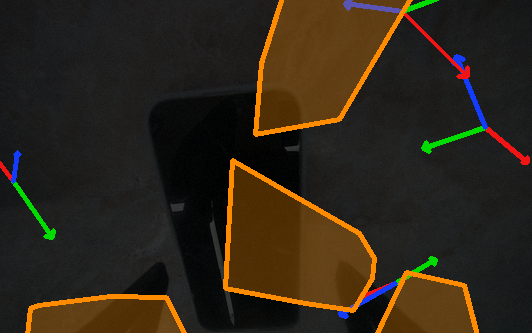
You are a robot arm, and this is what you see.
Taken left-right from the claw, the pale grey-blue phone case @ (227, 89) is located 1 centimeter left.
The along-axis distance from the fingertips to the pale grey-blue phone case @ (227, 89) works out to 4 centimeters.
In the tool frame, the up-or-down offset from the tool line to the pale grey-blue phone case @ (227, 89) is 8 centimeters up.
